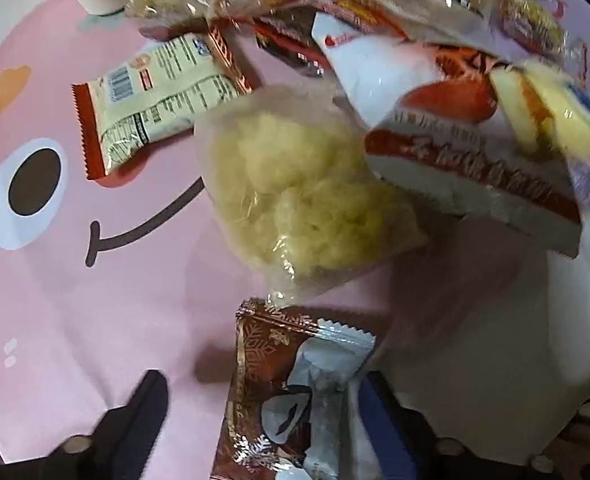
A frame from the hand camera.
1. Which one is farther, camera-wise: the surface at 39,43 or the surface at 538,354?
Between the surface at 39,43 and the surface at 538,354, the greater distance from the camera belongs to the surface at 39,43.
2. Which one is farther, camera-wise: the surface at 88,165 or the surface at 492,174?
Between the surface at 88,165 and the surface at 492,174, the greater distance from the camera belongs to the surface at 88,165.
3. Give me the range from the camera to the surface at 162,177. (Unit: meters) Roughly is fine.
The distance from the camera to the surface at 162,177 is 0.15 meters.
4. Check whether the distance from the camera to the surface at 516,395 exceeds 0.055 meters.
Yes
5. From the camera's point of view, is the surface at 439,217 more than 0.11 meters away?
Yes
